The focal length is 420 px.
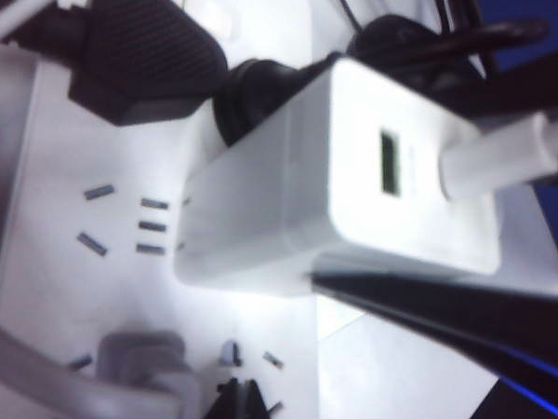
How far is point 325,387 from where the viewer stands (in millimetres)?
235

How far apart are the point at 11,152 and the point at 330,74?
0.295 feet

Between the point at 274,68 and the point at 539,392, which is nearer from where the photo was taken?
the point at 539,392

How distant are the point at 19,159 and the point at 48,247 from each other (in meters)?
0.02

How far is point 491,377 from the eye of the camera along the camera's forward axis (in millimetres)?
330

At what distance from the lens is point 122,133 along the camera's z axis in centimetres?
11.0

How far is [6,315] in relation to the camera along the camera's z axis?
0.284 ft

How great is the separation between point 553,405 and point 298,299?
0.247 ft

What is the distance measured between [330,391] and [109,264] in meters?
0.18

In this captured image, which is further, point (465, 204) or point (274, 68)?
point (274, 68)

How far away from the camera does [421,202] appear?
67 mm

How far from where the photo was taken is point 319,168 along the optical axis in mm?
62

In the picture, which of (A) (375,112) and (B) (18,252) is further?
(B) (18,252)

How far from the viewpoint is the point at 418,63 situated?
0.309ft

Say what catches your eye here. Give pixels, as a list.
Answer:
- grey plug [141,375]

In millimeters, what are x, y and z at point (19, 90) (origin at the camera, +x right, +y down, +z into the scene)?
(-71, -32, 117)

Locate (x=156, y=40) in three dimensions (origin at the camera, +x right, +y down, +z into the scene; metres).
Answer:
(-0.030, -0.041, 0.104)

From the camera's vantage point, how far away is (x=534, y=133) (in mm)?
64
